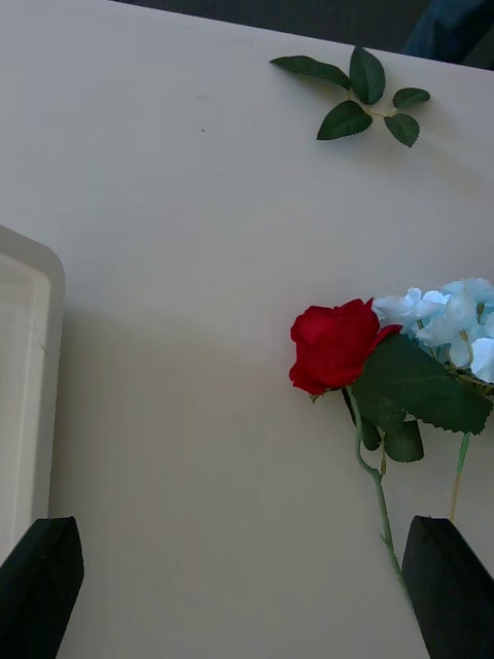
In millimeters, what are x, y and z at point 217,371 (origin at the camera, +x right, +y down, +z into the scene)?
(-23, 35, 343)

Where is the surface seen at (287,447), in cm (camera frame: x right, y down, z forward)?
(3.7, 10.1, 34.6)

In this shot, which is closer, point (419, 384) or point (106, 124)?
point (419, 384)

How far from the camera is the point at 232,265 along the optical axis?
0.350 meters

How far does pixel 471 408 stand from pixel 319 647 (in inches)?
9.61

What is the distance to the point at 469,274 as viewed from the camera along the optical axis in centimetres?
37.9

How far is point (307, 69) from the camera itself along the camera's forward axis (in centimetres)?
36.2

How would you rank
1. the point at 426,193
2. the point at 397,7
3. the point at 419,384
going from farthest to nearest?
the point at 397,7 → the point at 426,193 → the point at 419,384

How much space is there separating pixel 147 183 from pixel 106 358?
6.02 inches

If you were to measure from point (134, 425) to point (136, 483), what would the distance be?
0.047 metres

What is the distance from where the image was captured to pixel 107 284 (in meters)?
0.335

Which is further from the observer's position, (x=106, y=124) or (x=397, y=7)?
(x=397, y=7)

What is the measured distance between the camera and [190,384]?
0.339 m

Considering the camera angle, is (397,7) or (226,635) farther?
(397,7)

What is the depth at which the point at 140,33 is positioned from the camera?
0.353 m

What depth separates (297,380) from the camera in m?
0.333

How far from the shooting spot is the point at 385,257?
1.211 ft

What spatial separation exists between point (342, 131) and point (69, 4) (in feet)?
0.855

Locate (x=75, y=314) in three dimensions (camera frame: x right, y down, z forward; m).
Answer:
(-0.139, -0.012, 0.330)

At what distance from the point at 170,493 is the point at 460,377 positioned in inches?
9.56

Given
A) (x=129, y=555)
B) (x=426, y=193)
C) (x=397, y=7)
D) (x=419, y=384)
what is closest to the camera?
(x=419, y=384)

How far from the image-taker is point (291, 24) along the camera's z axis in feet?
3.818

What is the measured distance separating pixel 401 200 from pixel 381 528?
0.299 m
